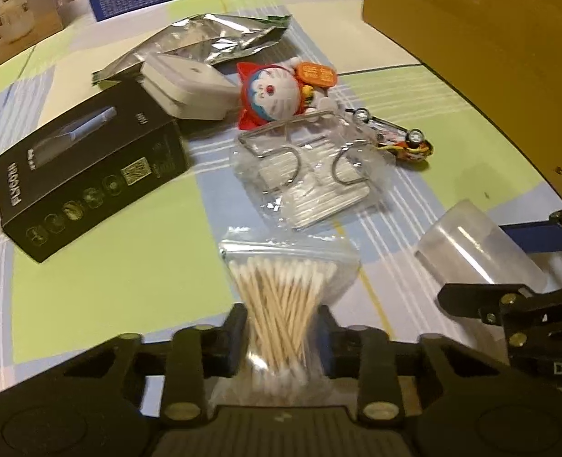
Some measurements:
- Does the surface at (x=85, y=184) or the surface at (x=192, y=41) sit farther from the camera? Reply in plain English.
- Checking the surface at (x=85, y=184) against the surface at (x=192, y=41), the farther from the camera turns out to be the surface at (x=192, y=41).
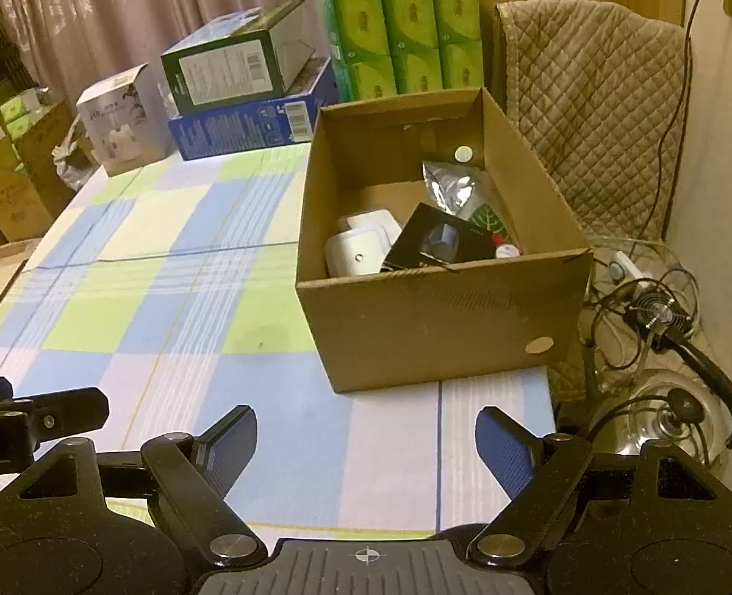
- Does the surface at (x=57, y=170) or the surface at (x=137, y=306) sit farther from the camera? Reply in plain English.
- Checking the surface at (x=57, y=170) against the surface at (x=137, y=306), the farther from the camera turns out to be the surface at (x=57, y=170).
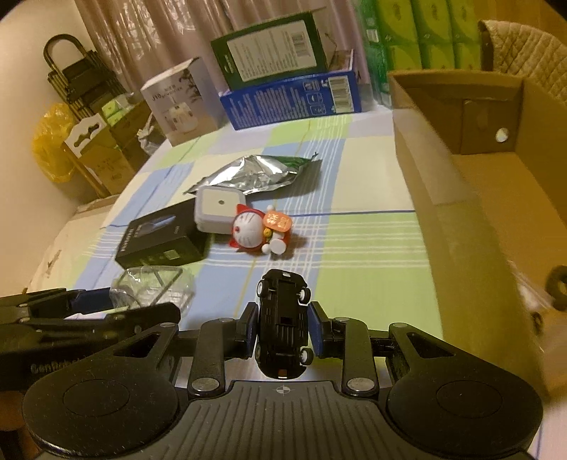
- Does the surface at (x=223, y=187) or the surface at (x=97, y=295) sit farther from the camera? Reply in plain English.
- Checking the surface at (x=223, y=187) against the surface at (x=97, y=295), the farther from the camera turns out to be the surface at (x=223, y=187).
